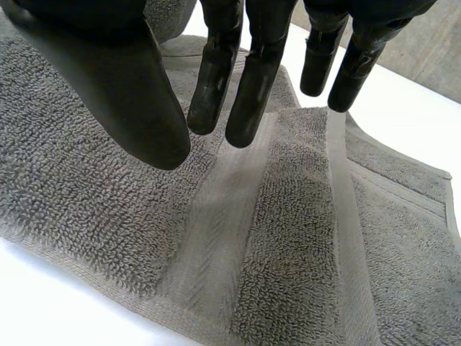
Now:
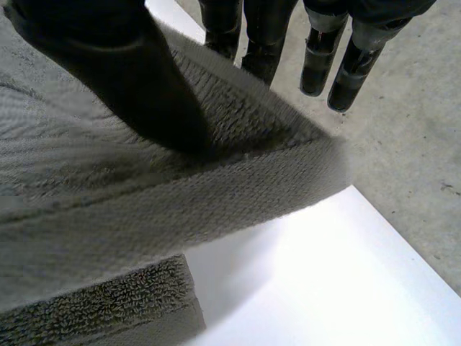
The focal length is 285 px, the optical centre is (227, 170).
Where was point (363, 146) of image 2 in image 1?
out of view
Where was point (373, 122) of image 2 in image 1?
out of view
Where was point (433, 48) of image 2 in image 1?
out of view
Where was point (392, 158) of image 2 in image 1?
out of view
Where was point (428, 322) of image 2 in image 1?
out of view
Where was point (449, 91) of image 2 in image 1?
out of view
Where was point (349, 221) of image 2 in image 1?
out of view
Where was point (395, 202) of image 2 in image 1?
out of view
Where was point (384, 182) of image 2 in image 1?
out of view
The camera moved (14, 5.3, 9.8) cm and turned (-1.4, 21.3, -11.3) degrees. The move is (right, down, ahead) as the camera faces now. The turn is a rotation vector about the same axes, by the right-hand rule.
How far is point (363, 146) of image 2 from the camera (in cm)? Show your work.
Match in image 1: out of view, so can't triangulate
Estimated depth ≈ 51.2 cm
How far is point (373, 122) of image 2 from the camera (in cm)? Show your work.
Match in image 1: out of view, so can't triangulate
Estimated depth ≈ 49.7 cm
